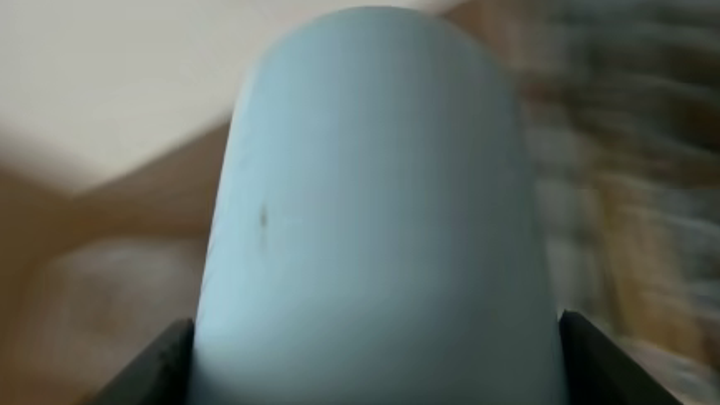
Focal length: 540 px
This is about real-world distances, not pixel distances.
est. distance the spot at pixel <408, 291> to the spot at pixel <642, 143>: 0.317 meters
the spot at pixel <400, 103> to the spot at pixel <146, 190> dist: 0.833 meters
depth margin the spot at pixel <82, 115> over the spot at pixel <417, 357>: 0.767 meters
3D distance between the spot at pixel <417, 357> and the spot at pixel <82, 115>: 0.893 meters
lens-to-spot at pixel <642, 143> distance: 0.331 meters
the spot at pixel <344, 55>-the spot at pixel <146, 190> closer to camera: The spot at pixel <344, 55>
the spot at pixel <400, 103> camera range: 0.084 meters
